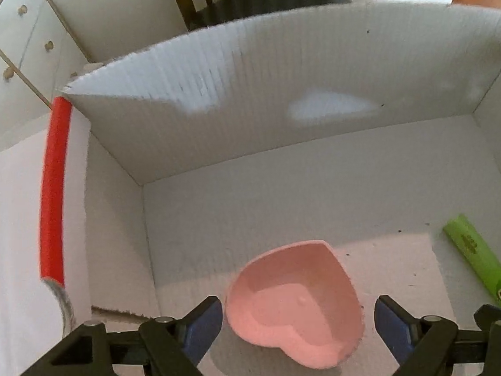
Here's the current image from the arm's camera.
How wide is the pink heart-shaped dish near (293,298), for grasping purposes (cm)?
Around 6.6 cm across.
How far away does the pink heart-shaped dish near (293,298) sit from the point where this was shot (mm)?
Roughly 184 mm from the viewpoint.
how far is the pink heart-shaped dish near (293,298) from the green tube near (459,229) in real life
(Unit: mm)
Approximately 114 mm.
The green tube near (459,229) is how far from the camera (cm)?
About 19.3 cm.
